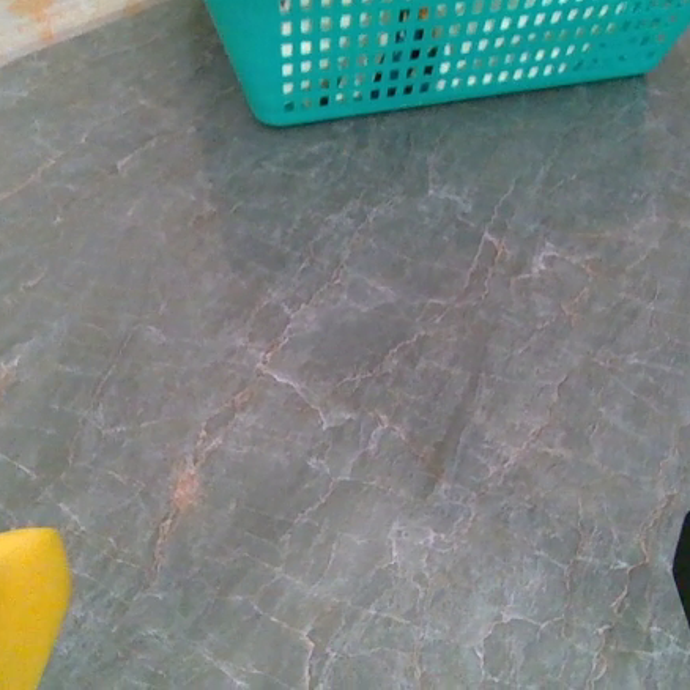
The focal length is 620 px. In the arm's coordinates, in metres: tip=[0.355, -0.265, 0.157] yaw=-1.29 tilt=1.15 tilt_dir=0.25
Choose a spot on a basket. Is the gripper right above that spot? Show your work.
Basket: pixel (463, 29)
Spot straight below the gripper: below the picture
Gap right in the picture ≈ 0.058 m
Gap up in the picture ≈ 0.312 m
Picture right, in the arm's axes = (cos(yaw), sin(yaw)) = (cos(-1.29), sin(-1.29)) = (0.277, -0.961)
Picture up, in the arm's axes = (-sin(yaw), cos(yaw)) = (0.961, 0.277)
Move = gap right × picture right + gap up × picture up = 0.058 × (0.277, -0.961) + 0.312 × (0.961, 0.277) = (0.316, 0.031) m
Target = tip + move = (0.355, -0.265) + (0.316, 0.031) = (0.671, -0.234) m
Distance to move = √(0.316² + 0.031²) = 0.318 m
Lined up (within 0.02 m)? 0.318 ≥ 0.02, so no
